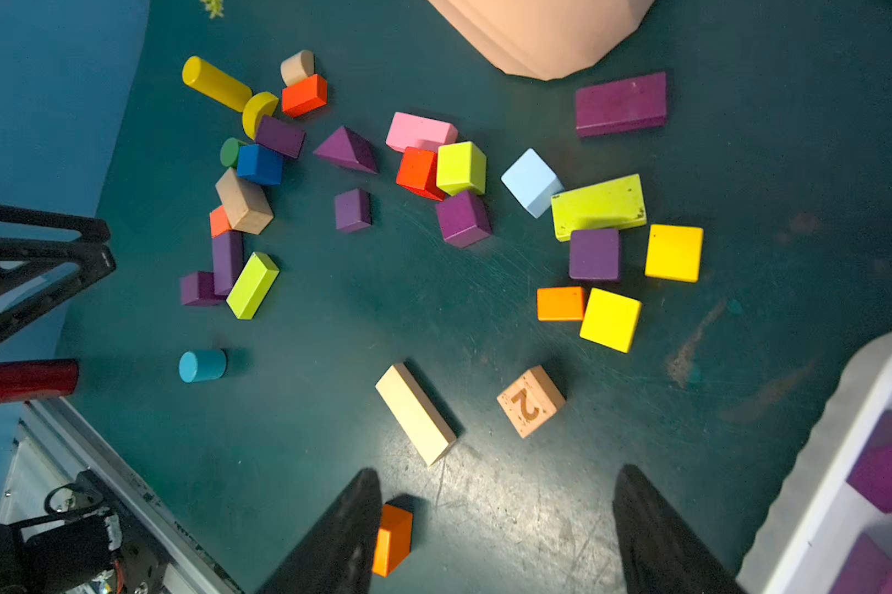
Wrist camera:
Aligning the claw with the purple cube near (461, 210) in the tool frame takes 0.9 inches left and 0.4 inches up.
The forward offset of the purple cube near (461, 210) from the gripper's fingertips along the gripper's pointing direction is 8.1 inches.
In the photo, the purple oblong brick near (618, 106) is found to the right of the gripper.
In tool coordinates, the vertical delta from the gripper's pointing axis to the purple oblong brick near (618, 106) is 2.9 inches up.
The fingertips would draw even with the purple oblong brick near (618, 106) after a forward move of 8.4 inches.
